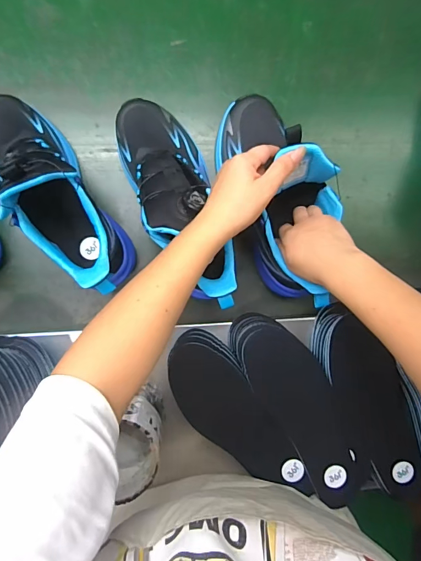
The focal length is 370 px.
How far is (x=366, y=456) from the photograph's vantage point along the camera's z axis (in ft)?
1.556

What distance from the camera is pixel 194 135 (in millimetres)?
492

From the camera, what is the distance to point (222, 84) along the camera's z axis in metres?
0.491

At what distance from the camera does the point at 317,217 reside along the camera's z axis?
40.9 centimetres

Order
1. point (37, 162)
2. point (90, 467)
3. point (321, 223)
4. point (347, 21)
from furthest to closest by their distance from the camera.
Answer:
point (347, 21)
point (321, 223)
point (37, 162)
point (90, 467)

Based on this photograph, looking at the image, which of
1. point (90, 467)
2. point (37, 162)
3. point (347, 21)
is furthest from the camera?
point (347, 21)

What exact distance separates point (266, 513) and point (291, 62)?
523 millimetres

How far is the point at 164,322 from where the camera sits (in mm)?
309

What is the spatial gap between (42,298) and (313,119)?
17.40 inches

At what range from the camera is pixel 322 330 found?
18.87 inches

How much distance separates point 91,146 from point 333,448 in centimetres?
48.9

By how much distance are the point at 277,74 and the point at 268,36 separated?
0.053m

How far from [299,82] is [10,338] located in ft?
1.622

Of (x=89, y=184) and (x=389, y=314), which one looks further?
(x=89, y=184)

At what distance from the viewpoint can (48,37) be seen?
468 mm

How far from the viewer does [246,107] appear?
1.449 ft

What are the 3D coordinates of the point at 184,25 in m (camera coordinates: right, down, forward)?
(-0.036, -0.348, 0.485)

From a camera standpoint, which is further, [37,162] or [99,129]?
[99,129]

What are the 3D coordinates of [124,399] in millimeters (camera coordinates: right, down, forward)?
(-66, 91, 294)

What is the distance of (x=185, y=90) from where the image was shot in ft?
1.601

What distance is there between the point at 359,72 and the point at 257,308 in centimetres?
37.0

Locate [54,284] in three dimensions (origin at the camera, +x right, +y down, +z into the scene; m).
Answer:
(-0.202, 0.004, 0.487)

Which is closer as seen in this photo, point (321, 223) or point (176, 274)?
point (176, 274)
